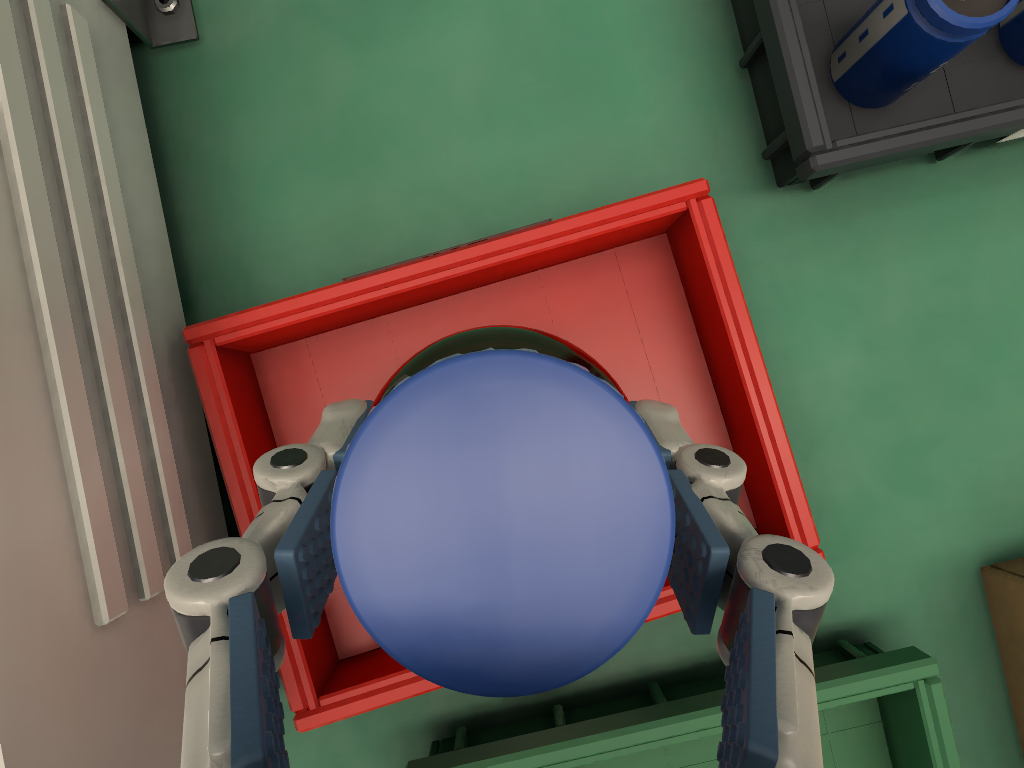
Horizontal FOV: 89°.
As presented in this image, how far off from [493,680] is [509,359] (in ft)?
0.141

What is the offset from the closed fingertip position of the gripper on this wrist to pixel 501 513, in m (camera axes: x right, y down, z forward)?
(0.001, -0.003, -0.068)

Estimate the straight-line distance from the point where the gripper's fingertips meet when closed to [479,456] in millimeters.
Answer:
69

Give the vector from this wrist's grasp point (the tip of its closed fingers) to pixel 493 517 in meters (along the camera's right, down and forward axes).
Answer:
(0.000, -0.002, -0.068)

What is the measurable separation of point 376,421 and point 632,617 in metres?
0.043

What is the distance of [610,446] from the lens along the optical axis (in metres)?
0.071

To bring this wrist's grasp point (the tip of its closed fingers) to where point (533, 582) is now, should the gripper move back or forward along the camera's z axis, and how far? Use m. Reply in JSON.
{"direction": "back", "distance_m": 0.068}

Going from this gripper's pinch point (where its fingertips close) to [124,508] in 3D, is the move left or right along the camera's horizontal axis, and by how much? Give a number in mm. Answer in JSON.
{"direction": "left", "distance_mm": 109}

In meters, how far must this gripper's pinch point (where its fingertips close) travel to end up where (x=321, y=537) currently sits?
0.051

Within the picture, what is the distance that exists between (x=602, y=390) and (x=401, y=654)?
0.044 meters

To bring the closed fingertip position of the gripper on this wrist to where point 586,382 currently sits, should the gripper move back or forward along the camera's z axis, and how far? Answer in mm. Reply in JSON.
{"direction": "back", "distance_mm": 67}

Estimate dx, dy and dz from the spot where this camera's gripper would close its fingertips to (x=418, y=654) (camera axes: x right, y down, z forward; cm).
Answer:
(-1.0, 1.6, -6.9)

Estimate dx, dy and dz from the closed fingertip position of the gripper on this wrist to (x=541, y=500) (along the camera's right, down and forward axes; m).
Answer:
(0.007, -0.004, -0.068)

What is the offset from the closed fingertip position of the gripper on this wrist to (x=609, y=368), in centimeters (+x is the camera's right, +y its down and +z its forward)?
(4.3, -2.7, 7.8)

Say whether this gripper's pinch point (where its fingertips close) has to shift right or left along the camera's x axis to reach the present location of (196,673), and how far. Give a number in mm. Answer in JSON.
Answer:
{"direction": "left", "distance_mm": 44}

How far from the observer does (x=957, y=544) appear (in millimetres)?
222

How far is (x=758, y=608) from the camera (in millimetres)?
82

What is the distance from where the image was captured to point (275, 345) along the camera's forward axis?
21.4cm

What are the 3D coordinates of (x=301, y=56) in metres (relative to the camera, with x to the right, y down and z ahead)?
(-0.089, -0.139, 0.222)

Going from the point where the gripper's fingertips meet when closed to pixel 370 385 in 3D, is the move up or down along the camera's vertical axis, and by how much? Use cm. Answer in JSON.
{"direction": "up", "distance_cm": 2.0}
